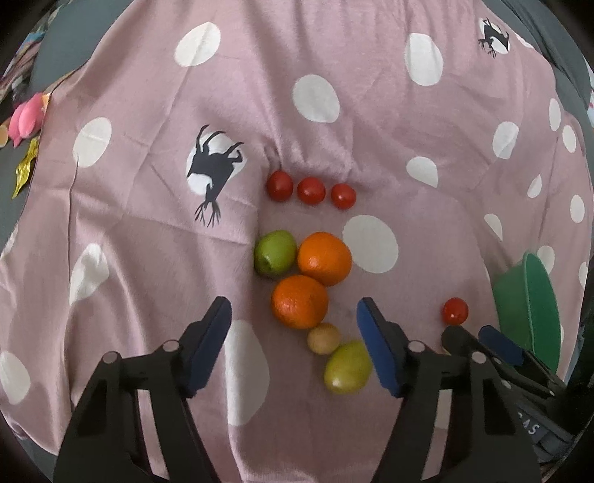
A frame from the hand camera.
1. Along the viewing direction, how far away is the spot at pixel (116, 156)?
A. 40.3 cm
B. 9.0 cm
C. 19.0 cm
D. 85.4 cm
C
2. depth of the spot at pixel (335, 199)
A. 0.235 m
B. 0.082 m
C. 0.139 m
A
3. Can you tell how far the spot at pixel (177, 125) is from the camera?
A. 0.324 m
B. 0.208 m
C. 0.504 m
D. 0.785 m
B
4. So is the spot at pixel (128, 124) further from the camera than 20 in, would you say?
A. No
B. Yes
A
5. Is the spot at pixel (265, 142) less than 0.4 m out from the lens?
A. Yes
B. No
A
